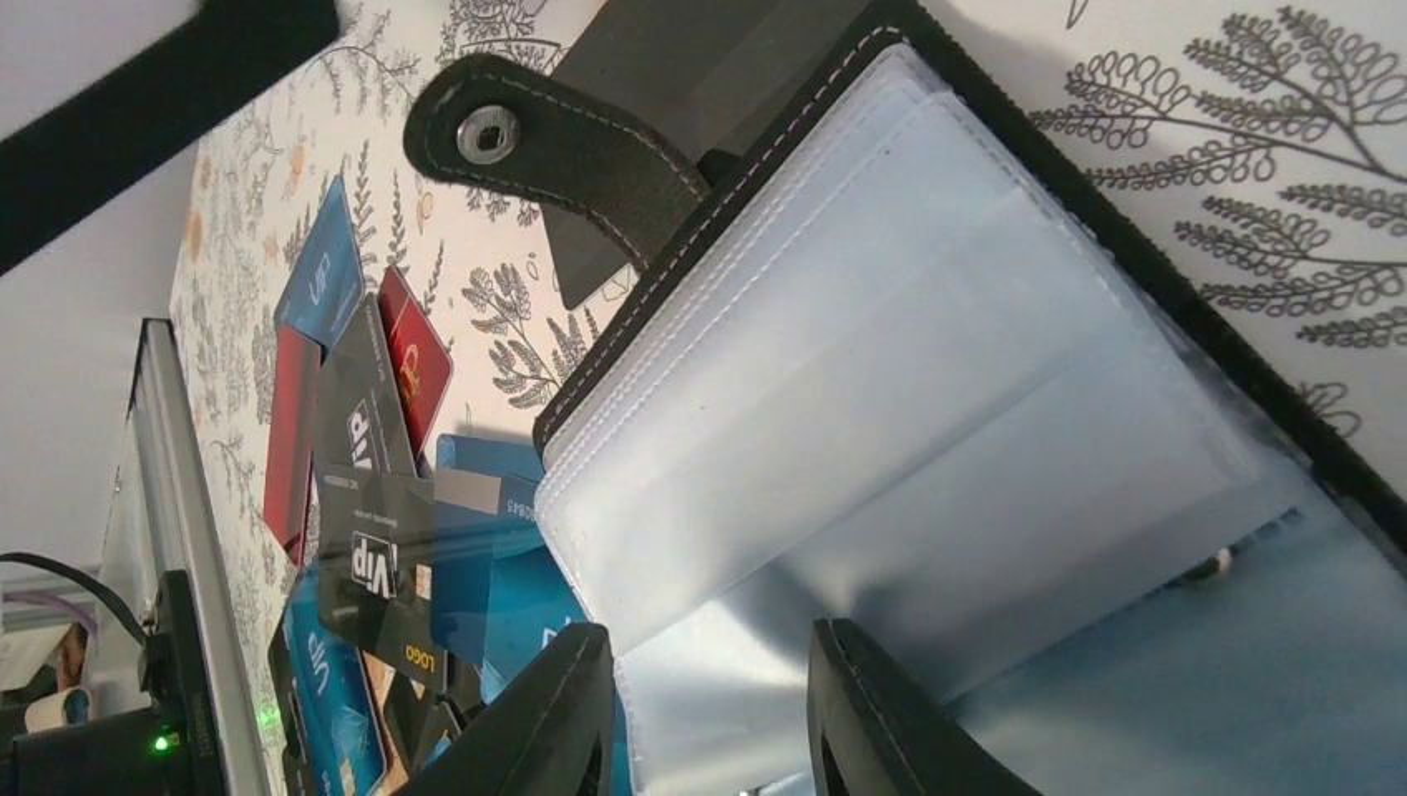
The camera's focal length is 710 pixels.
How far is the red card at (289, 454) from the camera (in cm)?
28.2
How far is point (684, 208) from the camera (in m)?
0.12
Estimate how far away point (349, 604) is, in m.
0.23
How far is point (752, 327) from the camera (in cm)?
9.9
